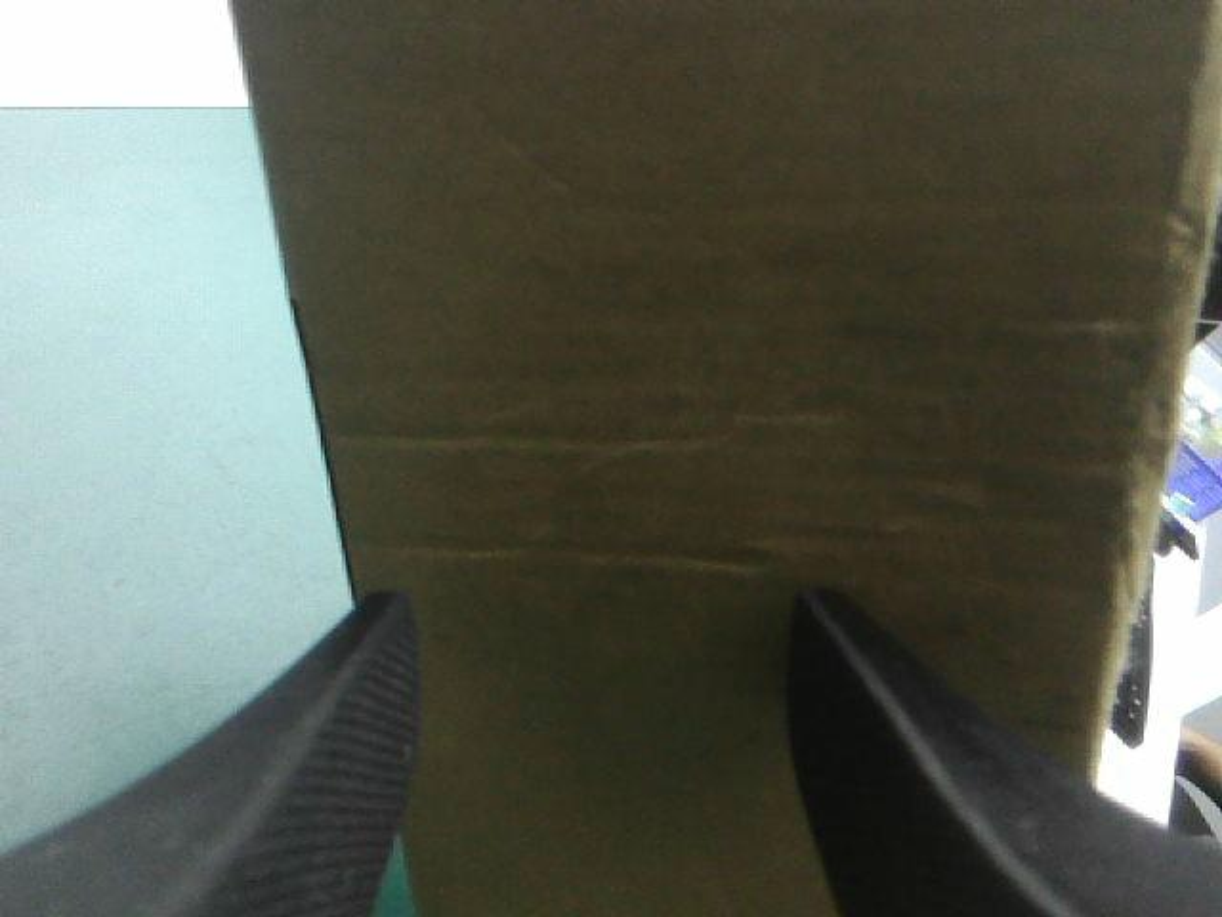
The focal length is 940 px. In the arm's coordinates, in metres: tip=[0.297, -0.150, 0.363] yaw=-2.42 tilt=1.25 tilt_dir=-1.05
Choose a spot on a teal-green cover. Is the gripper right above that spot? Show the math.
Teal-green cover: at (136, 478)
Going straight down, the gripper lands at: (462, 806)
Offset right in the picture ~ -0.075 m
Offset up in the picture ~ 0.248 m
Picture right, in the arm's axes = (cos(yaw), sin(yaw)) = (cos(-2.42), sin(-2.42)) = (-0.751, -0.661)
Picture up, in the arm's axes = (-sin(yaw), cos(yaw)) = (0.661, -0.751)
Move = offset right * picture right + offset up * picture up = -0.075 * (-0.751, -0.661) + 0.248 * (0.661, -0.751) = (0.220, -0.137) m
Target = tip + move = (0.297, -0.150) + (0.220, -0.137) = (0.517, -0.287) m
Length of the move = sqrt(0.220**2 + (-0.137)**2) = 0.259 m
Lined up (within 0.02 m)? 0.259 >= 0.02, so no
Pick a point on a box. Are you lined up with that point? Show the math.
Box: at (726, 289)
Going straight down, the gripper lands at: (462, 806)
Offset right in the picture ~ -0.009 m (as if seen from straight overhead; perspective puts the point's pixel right of the landing spot)
Offset up in the picture ~ 0.025 m
Picture right, in the arm's axes = (cos(yaw), sin(yaw)) = (cos(-2.42), sin(-2.42)) = (-0.751, -0.661)
Picture up, in the arm's axes = (-sin(yaw), cos(yaw)) = (0.661, -0.751)
Move = offset right * picture right + offset up * picture up = -0.009 * (-0.751, -0.661) + 0.025 * (0.661, -0.751) = (0.023, -0.013) m
Target = tip + move = (0.297, -0.150) + (0.023, -0.013) = (0.320, -0.163) m
Length of the move = sqrt(0.023**2 + (-0.013)**2) = 0.026 m
Lined up (within 0.02 m)? 0.026 >= 0.02, so no
